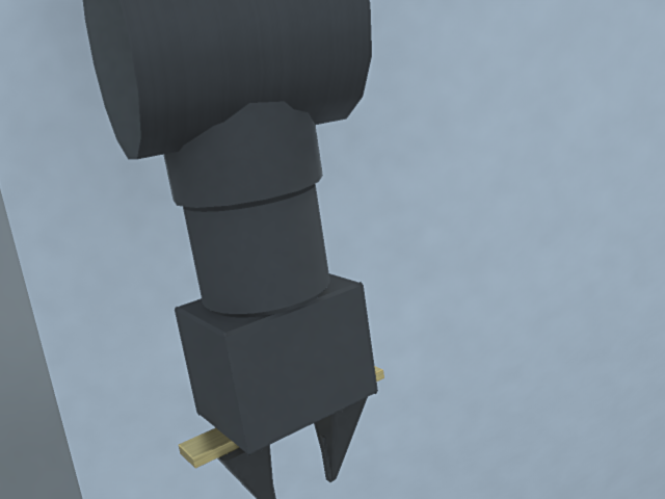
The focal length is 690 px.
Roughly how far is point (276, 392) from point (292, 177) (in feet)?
0.331

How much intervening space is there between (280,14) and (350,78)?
4.5 centimetres

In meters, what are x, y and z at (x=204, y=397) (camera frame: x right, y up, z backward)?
(-0.065, -0.075, -0.344)

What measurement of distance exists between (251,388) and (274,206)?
84 mm

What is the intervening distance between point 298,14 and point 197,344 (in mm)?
160

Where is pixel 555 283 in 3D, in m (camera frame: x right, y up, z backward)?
(0.242, -0.037, -0.760)

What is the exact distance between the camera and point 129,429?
643 mm

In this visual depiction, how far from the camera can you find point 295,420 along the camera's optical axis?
32.9 cm

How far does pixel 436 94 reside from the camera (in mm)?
559

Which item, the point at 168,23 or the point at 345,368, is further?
the point at 345,368

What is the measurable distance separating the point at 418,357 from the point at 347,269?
0.551 feet

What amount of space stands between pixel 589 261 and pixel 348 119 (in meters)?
0.364

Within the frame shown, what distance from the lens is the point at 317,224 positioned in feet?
1.060

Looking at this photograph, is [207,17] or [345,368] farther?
[345,368]

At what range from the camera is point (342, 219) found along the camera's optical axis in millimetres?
596

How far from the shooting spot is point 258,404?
1.034 ft

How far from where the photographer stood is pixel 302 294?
12.45 inches

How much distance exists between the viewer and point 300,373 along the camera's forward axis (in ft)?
1.072

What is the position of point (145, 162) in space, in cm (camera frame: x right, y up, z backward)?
(-13.6, 6.3, -49.5)

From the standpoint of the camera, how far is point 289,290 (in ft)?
1.023
